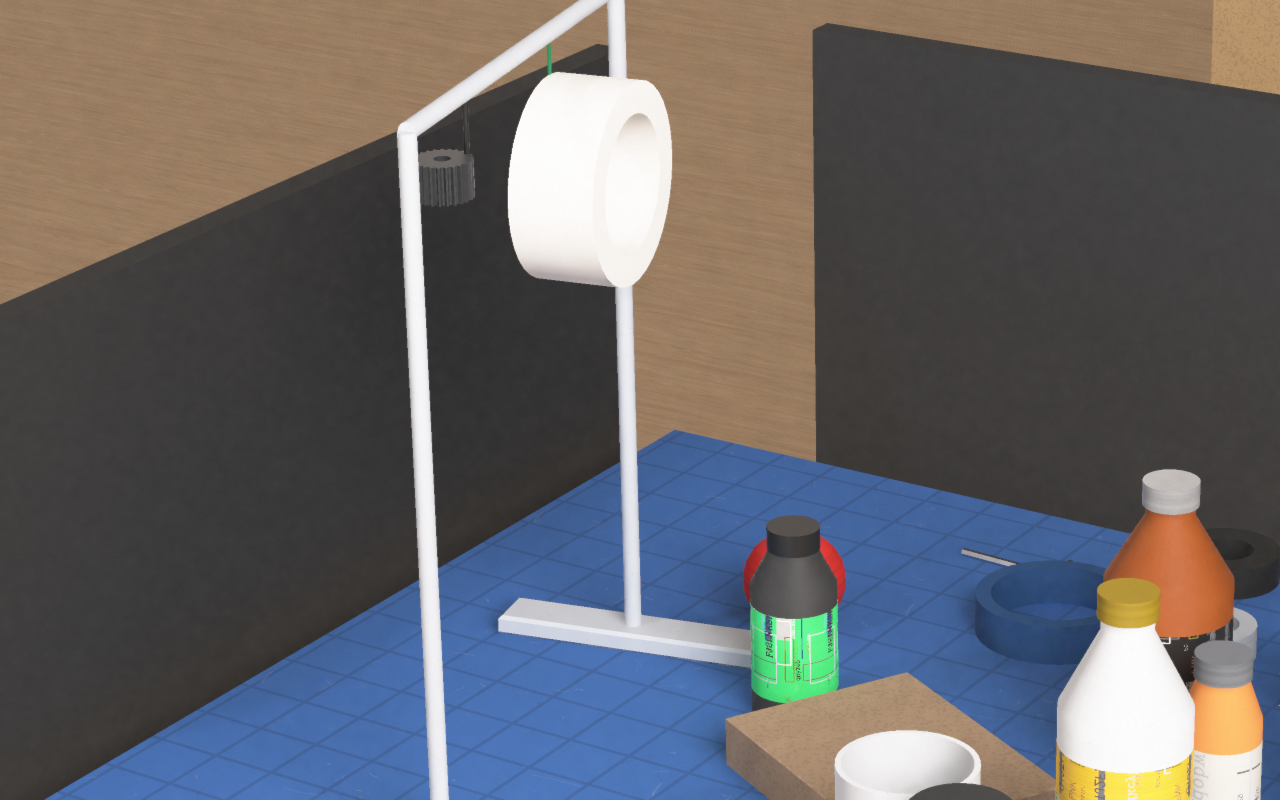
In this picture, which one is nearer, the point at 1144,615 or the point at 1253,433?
the point at 1144,615

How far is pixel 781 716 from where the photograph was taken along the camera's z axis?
2.125 m

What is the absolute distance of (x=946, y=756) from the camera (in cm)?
193.4

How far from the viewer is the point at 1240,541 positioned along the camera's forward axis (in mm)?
2355

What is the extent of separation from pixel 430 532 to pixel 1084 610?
504 millimetres

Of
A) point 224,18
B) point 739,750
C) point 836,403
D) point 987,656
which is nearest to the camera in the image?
point 739,750

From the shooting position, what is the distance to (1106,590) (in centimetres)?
185.8

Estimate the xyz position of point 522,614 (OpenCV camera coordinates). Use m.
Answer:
(-0.069, 0.127, 2.298)

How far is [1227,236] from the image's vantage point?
8.327 feet

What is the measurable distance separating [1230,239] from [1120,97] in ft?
0.386

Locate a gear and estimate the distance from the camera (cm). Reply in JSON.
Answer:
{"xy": [446, 177], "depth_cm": 195.5}

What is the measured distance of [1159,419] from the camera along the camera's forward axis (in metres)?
2.613

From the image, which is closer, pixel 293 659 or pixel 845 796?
pixel 845 796

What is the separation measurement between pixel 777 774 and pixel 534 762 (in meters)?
0.147

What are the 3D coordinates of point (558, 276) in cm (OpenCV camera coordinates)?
(-4.3, -6.6, 206.4)

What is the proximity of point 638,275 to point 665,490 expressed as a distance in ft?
1.409

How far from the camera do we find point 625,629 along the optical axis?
227.5 cm

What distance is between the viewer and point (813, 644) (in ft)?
7.085
